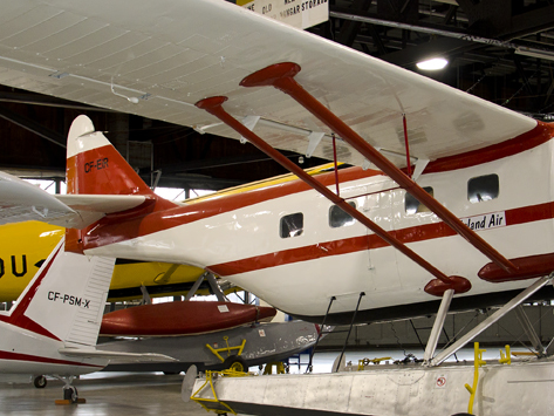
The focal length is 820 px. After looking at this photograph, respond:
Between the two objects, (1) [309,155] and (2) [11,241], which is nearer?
(1) [309,155]

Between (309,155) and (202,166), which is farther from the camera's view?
(202,166)

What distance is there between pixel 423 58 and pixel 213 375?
30.2ft

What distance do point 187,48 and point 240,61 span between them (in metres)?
0.38

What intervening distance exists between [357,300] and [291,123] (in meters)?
1.92

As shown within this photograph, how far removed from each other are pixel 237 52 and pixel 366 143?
1.22 metres

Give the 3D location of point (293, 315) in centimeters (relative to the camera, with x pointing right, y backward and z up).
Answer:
(18, -843, -111)

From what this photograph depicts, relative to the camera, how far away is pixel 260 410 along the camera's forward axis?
24.4 feet

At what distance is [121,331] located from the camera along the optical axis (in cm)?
1390

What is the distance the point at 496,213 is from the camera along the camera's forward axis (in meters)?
6.79

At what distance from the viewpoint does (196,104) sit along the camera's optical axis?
6.24 metres

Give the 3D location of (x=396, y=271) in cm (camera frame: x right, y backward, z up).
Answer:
(109, -737, -57)

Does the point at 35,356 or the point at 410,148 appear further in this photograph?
the point at 35,356

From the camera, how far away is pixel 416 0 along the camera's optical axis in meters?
13.1

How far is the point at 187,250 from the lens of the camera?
28.9ft

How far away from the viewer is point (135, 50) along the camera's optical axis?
542cm

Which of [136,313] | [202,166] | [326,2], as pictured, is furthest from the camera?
[202,166]

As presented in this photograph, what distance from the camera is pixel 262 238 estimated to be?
27.1 feet

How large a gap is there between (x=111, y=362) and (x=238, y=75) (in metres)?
6.45

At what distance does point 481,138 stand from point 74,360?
6.14 meters

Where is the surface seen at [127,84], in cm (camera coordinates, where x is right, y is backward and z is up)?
(-103, -596, 85)

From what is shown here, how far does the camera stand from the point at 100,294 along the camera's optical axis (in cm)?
1080

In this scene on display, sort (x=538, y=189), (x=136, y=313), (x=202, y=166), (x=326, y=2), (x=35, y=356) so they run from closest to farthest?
(x=538, y=189) < (x=326, y=2) < (x=35, y=356) < (x=136, y=313) < (x=202, y=166)
